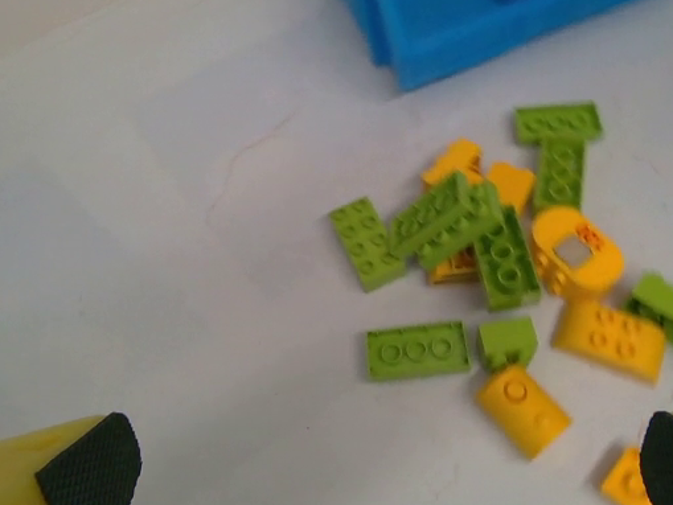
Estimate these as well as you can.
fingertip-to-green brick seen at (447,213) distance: 23.4 centimetres
